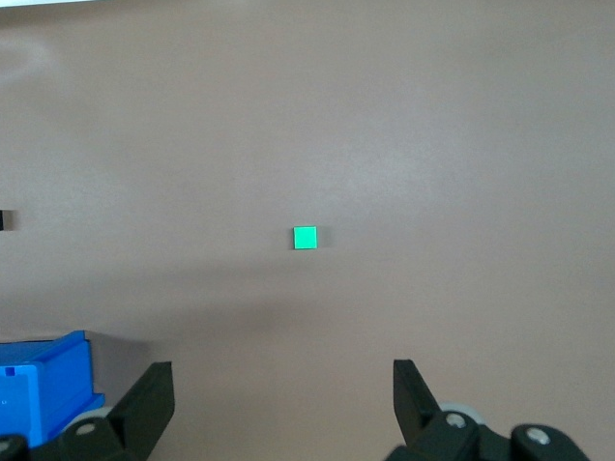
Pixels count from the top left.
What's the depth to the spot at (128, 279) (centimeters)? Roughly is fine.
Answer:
roughly 65 centimeters
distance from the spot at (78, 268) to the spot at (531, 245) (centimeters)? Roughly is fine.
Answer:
roughly 78 centimeters
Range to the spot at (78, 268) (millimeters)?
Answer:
roughly 651 millimeters
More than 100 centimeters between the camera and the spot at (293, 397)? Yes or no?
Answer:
no
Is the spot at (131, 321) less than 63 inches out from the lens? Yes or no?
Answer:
yes
